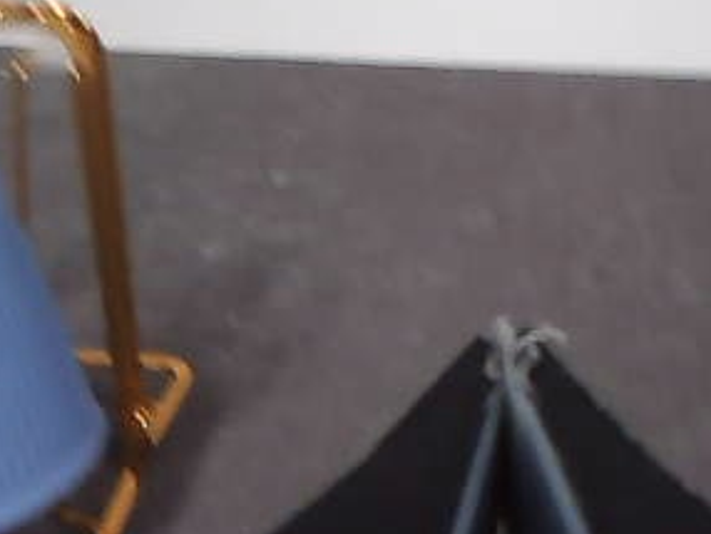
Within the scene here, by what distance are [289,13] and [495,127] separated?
18.7 cm

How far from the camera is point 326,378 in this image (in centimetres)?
46.5

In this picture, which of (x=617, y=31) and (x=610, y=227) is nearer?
(x=610, y=227)

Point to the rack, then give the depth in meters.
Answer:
(93, 177), 0.365 meters

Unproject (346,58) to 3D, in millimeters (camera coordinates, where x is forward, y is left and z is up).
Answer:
(784, 7, 146)

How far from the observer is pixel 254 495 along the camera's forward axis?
41.0 cm

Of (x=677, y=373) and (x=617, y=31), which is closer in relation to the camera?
(x=677, y=373)

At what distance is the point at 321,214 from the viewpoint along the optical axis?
0.58m

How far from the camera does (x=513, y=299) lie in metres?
0.51

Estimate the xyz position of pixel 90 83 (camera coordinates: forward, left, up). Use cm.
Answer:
(34.7, 7.8, 5.6)

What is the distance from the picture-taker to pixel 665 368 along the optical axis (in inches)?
18.14

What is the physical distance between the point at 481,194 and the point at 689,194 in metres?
0.12

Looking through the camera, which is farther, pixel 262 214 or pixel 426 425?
pixel 262 214

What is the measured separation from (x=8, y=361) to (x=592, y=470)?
26.1 centimetres

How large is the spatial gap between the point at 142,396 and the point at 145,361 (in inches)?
2.32

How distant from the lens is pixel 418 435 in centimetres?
10.4

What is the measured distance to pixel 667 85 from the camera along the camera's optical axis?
0.74m

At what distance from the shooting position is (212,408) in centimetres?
45.2
